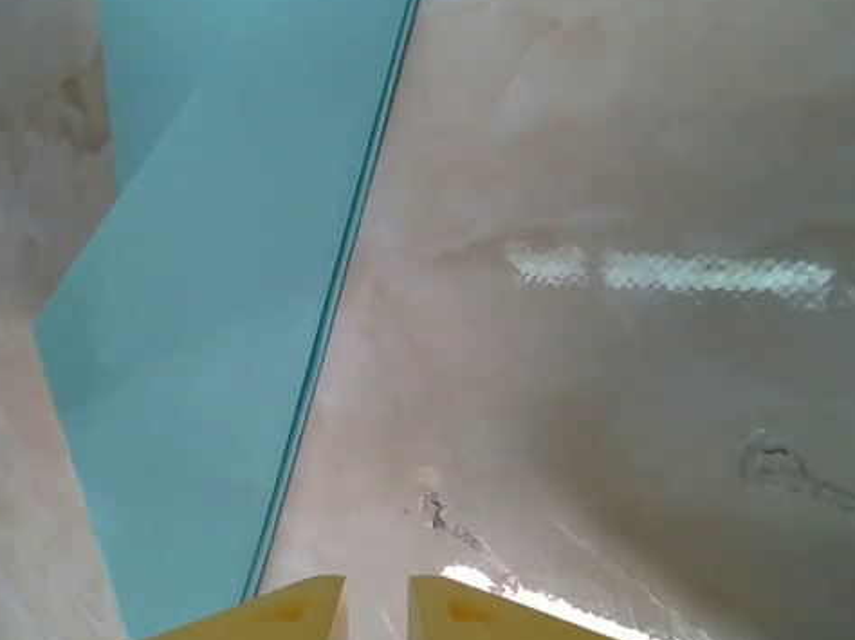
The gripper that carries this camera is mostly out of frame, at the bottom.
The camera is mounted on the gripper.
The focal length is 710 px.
[request] Operator here: in the gripper camera, should I jog up or down to aim at the paper at x=257, y=44?
[reply] That's a move up.
[request] Ignoring left-right and up-down, how far ahead of the fingers along the approach axis is the paper at x=257, y=44? Measure in centimeters. Round it.
[reply] 8 cm forward.
